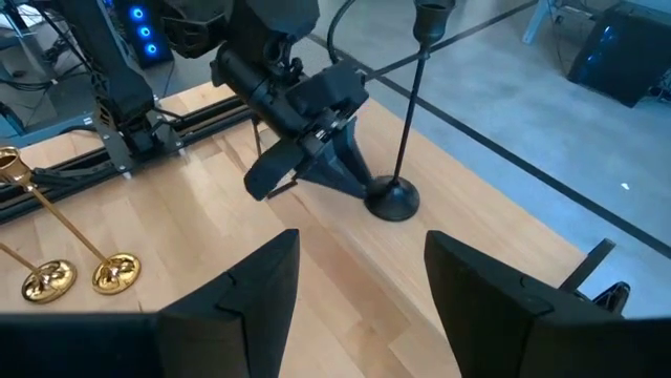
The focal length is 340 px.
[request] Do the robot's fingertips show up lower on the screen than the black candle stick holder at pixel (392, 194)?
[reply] yes
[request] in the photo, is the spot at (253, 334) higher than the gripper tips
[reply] no
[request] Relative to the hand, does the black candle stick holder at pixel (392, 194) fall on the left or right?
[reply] right
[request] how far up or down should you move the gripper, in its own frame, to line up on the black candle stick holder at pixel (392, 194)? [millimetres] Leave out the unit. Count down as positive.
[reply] 97
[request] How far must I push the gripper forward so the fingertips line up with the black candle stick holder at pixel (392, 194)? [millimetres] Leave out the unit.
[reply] 289
